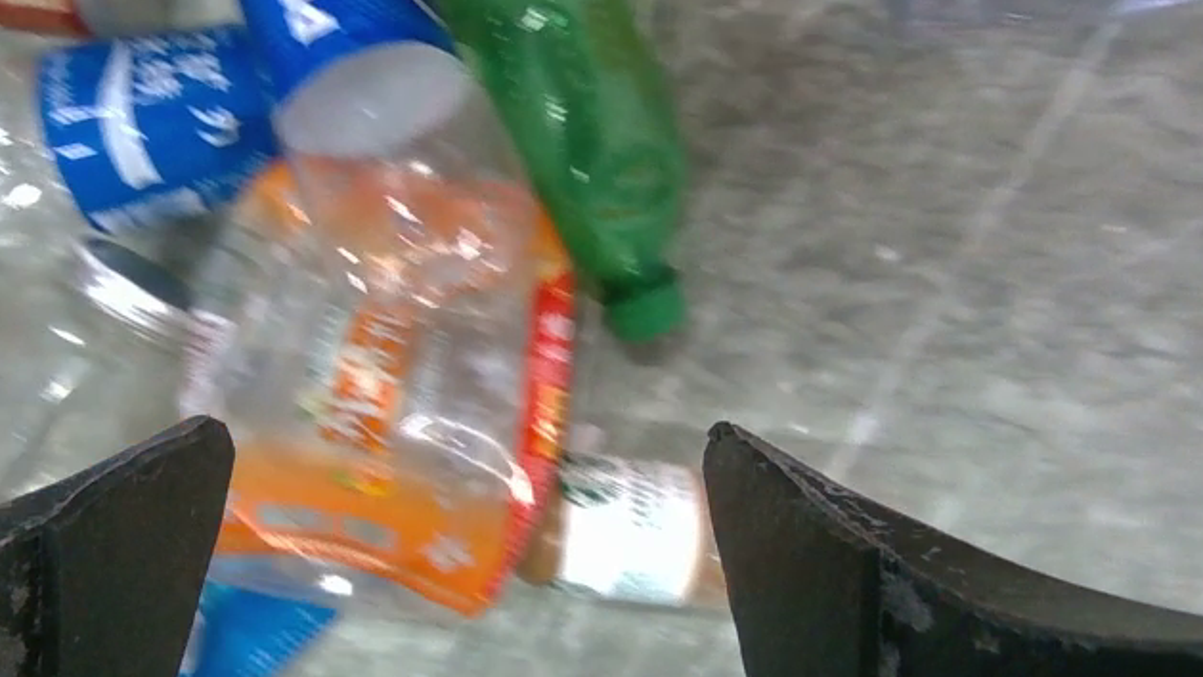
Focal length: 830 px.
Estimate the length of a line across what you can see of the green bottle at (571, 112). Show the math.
Actual size ≈ 5.6 cm
Endpoints: (511, 132), (664, 82)
Apparent size = sqrt((664 - 511)^2 + (132 - 82)^2) = 161 px
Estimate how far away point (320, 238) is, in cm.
27.7
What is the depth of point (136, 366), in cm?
32.5
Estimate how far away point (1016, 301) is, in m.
0.34
